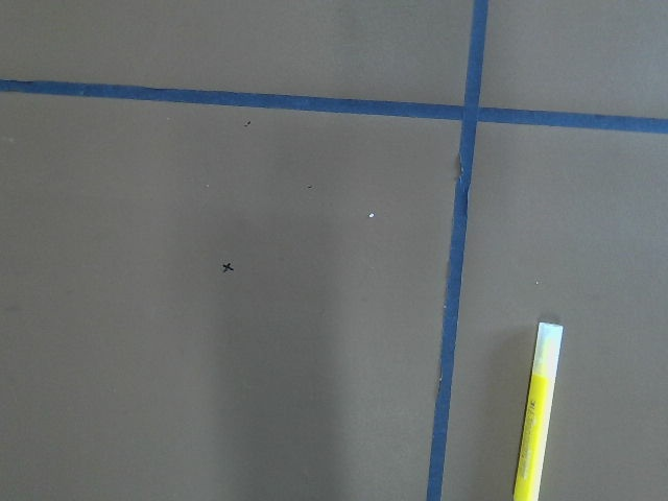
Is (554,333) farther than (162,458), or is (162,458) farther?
(162,458)

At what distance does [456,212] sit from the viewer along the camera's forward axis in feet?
1.13

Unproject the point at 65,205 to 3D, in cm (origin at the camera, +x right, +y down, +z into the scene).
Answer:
(-20.5, -3.3, 36.7)

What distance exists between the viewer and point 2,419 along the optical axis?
1.233 ft

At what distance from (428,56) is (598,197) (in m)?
0.15

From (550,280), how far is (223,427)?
26.2 cm

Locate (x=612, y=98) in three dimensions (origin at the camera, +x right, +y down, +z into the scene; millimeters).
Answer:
(192, -104, 333)

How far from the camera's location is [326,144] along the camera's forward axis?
350 mm

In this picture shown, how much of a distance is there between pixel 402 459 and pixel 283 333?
0.13 metres

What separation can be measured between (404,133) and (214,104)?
0.14 meters

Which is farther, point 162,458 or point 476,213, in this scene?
point 162,458

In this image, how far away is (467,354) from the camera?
346 millimetres

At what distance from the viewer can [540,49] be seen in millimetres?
336

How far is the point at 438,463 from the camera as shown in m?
0.35

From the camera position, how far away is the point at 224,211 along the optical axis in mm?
357

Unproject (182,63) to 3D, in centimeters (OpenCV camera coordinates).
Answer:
(-11.3, -13.7, 35.7)

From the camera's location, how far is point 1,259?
14.66 inches

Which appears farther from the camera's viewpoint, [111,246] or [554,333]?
[111,246]

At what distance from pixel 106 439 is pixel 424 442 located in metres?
0.24

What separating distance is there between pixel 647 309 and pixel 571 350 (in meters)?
0.06

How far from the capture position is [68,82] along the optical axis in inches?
14.33
